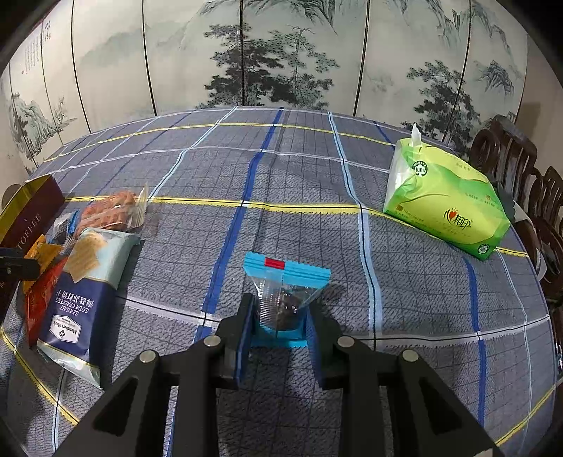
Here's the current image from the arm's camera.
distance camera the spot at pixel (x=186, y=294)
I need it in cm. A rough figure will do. 13
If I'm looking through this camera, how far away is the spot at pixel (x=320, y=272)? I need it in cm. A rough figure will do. 11
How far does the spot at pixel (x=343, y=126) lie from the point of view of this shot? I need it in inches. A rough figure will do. 13
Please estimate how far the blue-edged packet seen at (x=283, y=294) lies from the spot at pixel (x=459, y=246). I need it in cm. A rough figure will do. 18
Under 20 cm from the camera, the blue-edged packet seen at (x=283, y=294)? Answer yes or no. Yes
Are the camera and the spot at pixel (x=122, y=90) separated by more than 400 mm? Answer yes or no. Yes
